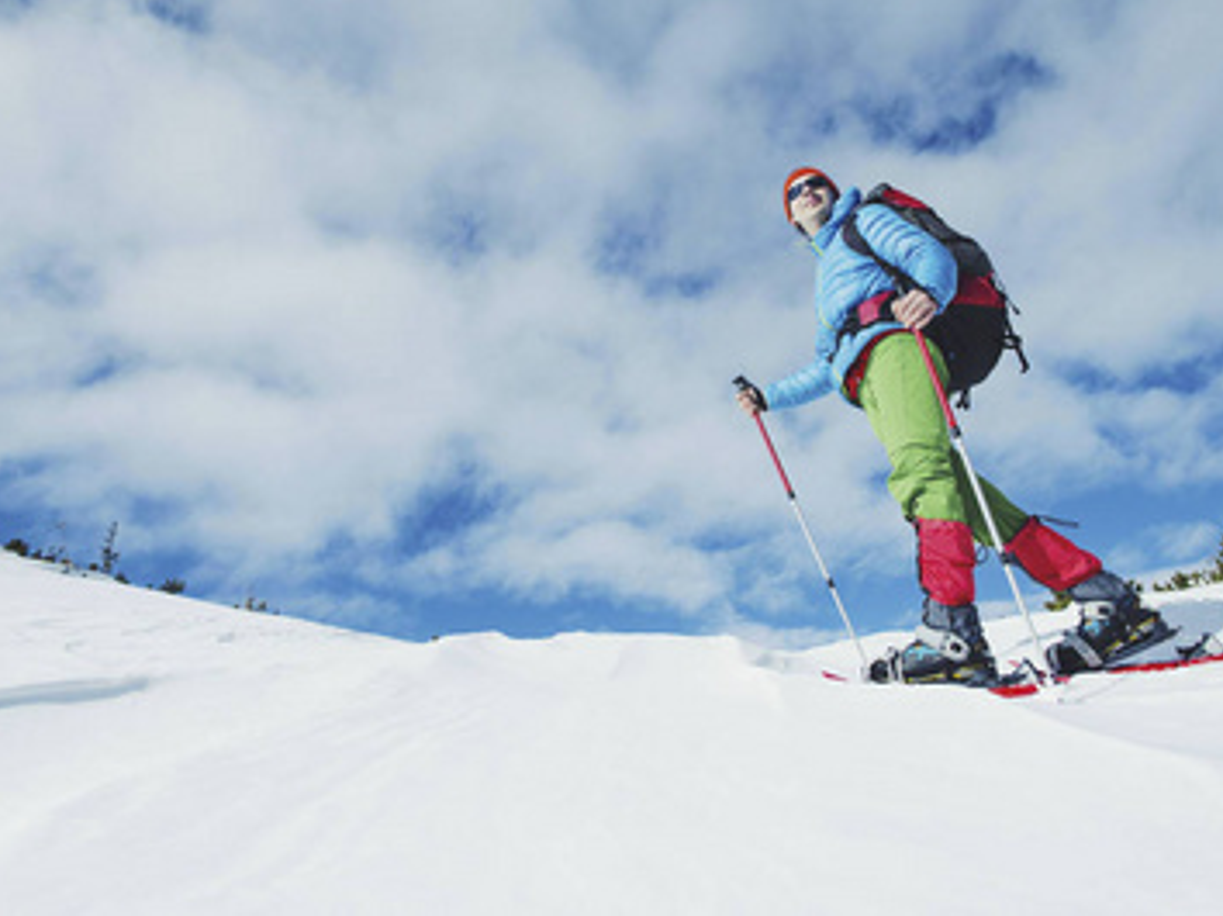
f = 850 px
Input: is the ski pole near [979, 496] over 0.12 feet wide
Output: No.
Input: how long is the ski mountaineer near [931, 451]
Output: About 5 feet.
Input: Depth estimate for the ski pole near [979, 496], please.
Output: About 7 feet.
Input: Tell me the actual length of the ski pole near [979, 496].
Output: About 3 feet.
